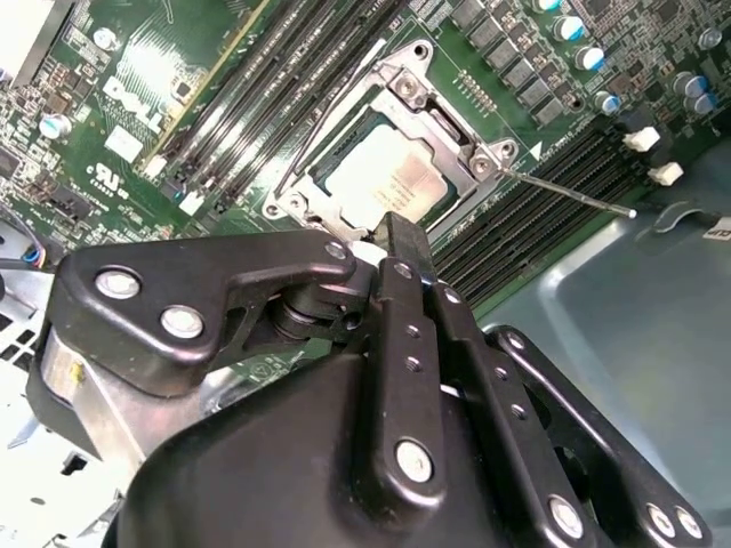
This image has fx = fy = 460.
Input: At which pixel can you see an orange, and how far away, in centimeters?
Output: I don't see the orange anywhere in the frame.
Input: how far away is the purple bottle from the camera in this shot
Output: There isn't a purple bottle in this view.
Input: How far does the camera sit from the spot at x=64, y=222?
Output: 21.7 centimeters
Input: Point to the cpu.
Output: x=382, y=172
